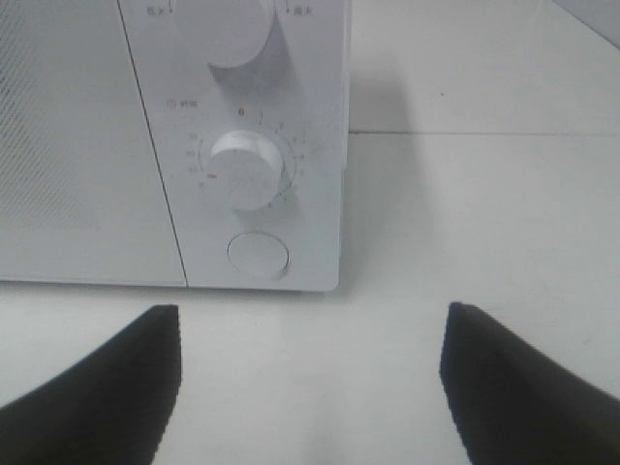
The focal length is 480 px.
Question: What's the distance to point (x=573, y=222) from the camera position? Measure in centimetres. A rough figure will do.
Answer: Depth: 38 cm.

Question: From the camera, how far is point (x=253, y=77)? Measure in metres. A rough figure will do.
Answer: Approximately 0.21 m.

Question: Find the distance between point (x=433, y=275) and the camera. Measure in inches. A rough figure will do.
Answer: Depth: 13 in.

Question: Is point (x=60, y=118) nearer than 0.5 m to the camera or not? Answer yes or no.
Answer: Yes

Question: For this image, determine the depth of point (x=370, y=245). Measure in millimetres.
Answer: Approximately 352 mm.

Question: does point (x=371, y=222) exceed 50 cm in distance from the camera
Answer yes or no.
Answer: No

